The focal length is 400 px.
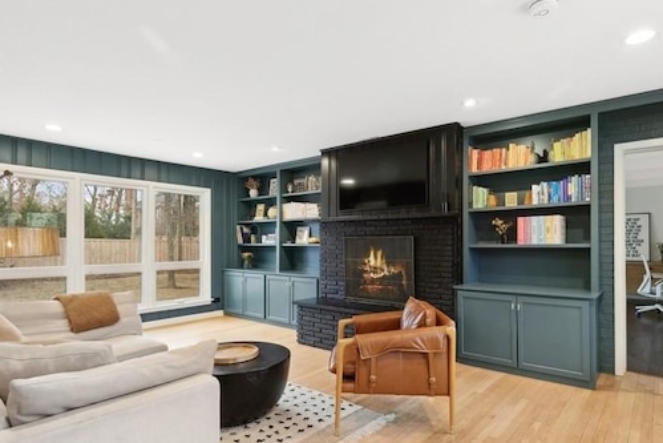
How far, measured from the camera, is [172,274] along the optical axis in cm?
627

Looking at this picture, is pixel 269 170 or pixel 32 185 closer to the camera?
pixel 32 185

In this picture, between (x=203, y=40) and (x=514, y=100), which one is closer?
(x=203, y=40)

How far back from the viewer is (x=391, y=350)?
2463 millimetres

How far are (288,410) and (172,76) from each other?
2578 mm

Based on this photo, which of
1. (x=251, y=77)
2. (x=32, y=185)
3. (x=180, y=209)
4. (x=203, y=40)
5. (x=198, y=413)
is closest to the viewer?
(x=198, y=413)

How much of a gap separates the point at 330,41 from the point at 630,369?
395 centimetres

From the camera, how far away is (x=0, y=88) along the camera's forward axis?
10.8 feet

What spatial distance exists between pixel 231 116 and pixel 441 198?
227 centimetres

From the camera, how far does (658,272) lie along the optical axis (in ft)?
24.4

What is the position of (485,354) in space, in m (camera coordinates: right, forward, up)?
(1.49, 3.80, -1.28)

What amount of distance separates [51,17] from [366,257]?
358cm

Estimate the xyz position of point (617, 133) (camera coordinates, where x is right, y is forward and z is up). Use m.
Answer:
(2.61, 3.58, 0.80)

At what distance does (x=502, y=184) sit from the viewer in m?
4.26

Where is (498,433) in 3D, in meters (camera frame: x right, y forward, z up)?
(1.08, 2.51, -1.36)

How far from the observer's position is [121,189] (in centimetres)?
574

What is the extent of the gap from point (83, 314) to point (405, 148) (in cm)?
343

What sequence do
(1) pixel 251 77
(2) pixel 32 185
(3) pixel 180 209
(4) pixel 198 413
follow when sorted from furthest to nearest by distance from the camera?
(3) pixel 180 209, (2) pixel 32 185, (1) pixel 251 77, (4) pixel 198 413

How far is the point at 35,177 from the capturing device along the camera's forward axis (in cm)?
496

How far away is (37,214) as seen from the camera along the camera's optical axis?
197 inches

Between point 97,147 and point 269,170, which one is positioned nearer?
point 97,147

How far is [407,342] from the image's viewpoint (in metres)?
2.45

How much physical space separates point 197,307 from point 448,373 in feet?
16.1
